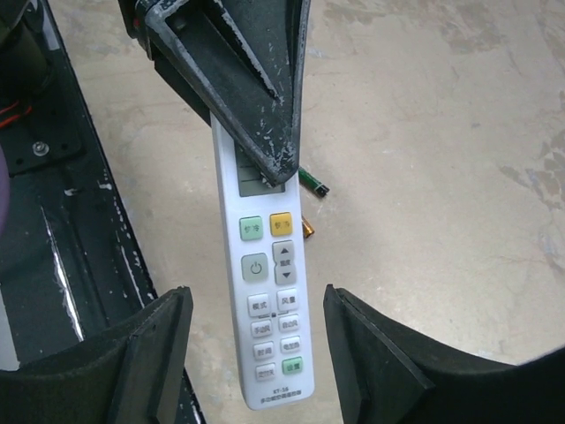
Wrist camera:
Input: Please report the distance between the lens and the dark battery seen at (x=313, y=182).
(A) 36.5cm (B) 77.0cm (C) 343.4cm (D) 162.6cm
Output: (A)
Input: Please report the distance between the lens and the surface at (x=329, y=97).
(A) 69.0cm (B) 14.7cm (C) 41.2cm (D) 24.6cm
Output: (C)
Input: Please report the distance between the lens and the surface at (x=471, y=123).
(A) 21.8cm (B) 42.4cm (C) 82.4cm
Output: (B)
